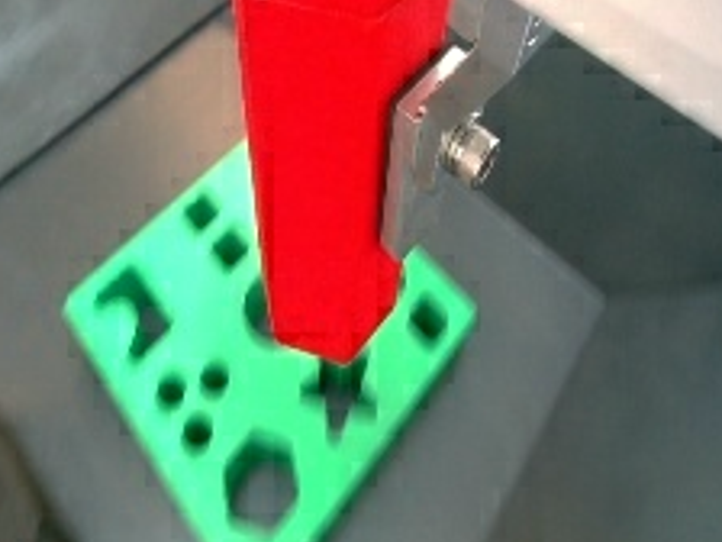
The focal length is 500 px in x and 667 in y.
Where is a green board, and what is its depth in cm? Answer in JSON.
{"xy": [211, 346], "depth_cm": 37.5}
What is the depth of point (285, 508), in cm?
37.3
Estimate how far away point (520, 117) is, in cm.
44.3
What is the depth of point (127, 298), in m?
0.420
